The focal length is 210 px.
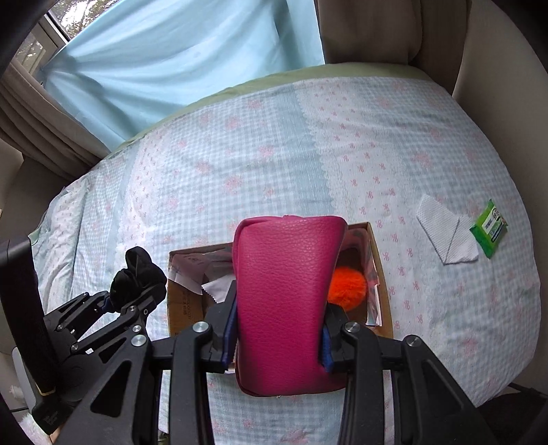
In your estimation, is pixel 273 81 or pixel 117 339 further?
pixel 273 81

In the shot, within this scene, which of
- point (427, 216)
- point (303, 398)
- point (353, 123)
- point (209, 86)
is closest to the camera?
point (303, 398)

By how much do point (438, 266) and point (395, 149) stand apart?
0.26 m

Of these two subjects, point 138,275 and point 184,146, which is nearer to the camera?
point 138,275

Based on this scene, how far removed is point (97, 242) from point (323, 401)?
80.5 centimetres

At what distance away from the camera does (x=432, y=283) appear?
0.943 feet

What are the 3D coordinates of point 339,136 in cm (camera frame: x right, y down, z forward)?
(14.8, -22.3, 42.5)

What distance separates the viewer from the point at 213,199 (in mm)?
457

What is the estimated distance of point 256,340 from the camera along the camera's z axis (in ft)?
0.28

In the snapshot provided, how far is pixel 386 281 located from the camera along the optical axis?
12.49 inches

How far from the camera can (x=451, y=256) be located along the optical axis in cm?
28.8

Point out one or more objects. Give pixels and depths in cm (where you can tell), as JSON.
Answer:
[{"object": "pouch", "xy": [284, 301], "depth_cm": 8.8}, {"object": "curtain", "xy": [164, 51]}]

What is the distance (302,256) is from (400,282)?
307 millimetres

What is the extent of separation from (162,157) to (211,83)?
491 millimetres

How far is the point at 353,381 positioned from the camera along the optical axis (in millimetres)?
51

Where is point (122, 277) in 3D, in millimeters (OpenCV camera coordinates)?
(-128, 36, 141)

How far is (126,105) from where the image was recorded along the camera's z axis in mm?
723

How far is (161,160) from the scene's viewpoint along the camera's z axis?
56.0 cm
